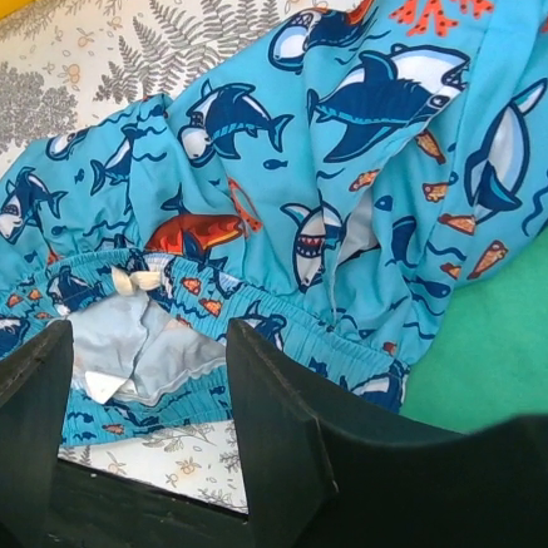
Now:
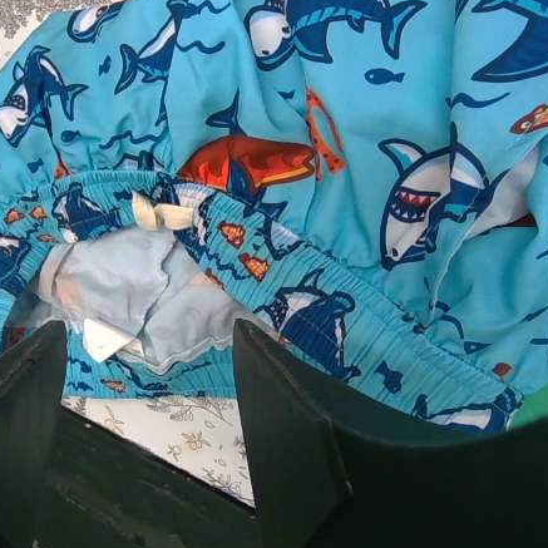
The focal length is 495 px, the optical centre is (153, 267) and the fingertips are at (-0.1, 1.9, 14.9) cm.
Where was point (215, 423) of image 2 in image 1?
[201, 446]
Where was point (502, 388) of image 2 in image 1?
[391, 360]
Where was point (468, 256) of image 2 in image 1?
[350, 273]
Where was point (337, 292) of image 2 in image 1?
[273, 315]
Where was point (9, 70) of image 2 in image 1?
[2, 187]
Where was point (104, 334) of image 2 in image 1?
[103, 380]
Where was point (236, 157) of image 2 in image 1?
[186, 229]
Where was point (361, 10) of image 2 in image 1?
[254, 123]
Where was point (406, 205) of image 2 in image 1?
[307, 246]
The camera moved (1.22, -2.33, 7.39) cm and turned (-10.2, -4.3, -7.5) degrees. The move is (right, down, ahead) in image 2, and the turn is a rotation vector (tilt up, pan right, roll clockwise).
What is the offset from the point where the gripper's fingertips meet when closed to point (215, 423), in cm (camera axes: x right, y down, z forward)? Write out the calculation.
Same point in image 1: (201, 446)
Lens distortion: small
Corrected for the turn = (201, 446) rotated by (10.2, 4.3, 7.5) degrees = (218, 360)
Parallax in y = 360 - 423 = -63 px
Pixels from centre = 360 - 267 = 93 px
Depth = (focal length × move down - pixels from centre × move ahead) / parallax = (495 × (-2.33) - 93 × 7.39) / (-63) = (-1153.35 - 687.27) / (-63) = -1840.62 / (-63) = 29.2 cm
Right of the camera = (x - centre x) × depth / focal length = (215 - 153) × 29.2 / 495 = 3.7 cm
Down from the camera = (y - centre y) × depth / focal length = (423 - 267) × 29.2 / 495 = 9.2 cm
From the fingertips = (right, down, depth) - fingertips = (3.7, 9.2, 29.2) - (-0.1, 1.9, 14.9) = (3.8, 7.3, 14.3) cm
Is that point where the fingertips would close? no
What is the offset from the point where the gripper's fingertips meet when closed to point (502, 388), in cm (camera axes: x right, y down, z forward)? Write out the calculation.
Same point in image 1: (391, 360)
Lens distortion: small
Corrected for the turn = (391, 360) rotated by (10.2, 4.3, 7.5) degrees = (423, 306)
Parallax in y = 306 - 388 = -82 px
Pixels from centre = 306 - 267 = 39 px
Depth = (focal length × move down - pixels from centre × move ahead) / parallax = (495 × (-2.33) - 39 × 7.39) / (-82) = (-1153.35 - 288.21) / (-82) = -1441.56 / (-82) = 17.6 cm
Right of the camera ≈ 12.6 cm
Down from the camera ≈ 4.4 cm
From the fingertips = (right, down, depth) - fingertips = (12.6, 4.4, 17.6) - (-0.1, 1.9, 14.9) = (12.7, 2.5, 2.7) cm
Is that point where the fingertips would close? no
